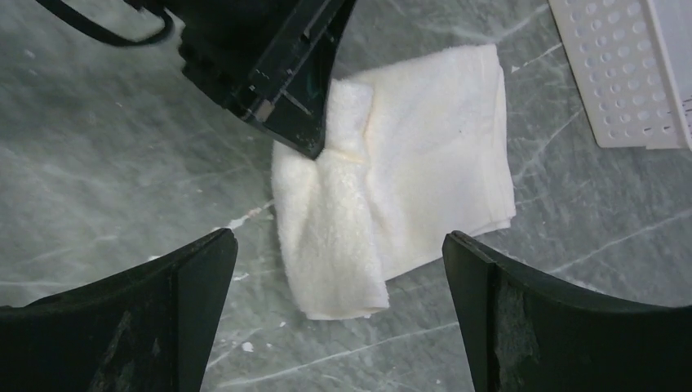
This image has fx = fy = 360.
How far is the white towel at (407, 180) in front of your fingers, counting only the direction they point?
0.105 m.
Side offset from my fingertips to the white basket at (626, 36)?
0.235 m to the right.
How far ahead of the fingertips, in the direction they point, is the white basket?
0.210 m.
